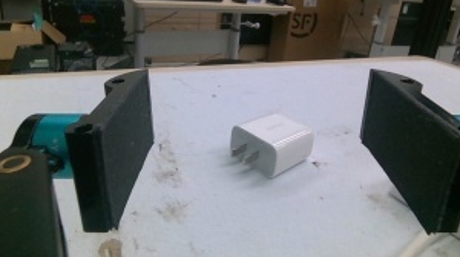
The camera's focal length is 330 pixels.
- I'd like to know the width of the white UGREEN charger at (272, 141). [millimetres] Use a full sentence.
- To grasp the white UGREEN charger at (272, 141), the gripper must open about 61 mm.
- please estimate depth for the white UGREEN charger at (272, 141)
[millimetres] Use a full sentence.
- From the lens, the white UGREEN charger at (272, 141) is about 244 mm away.
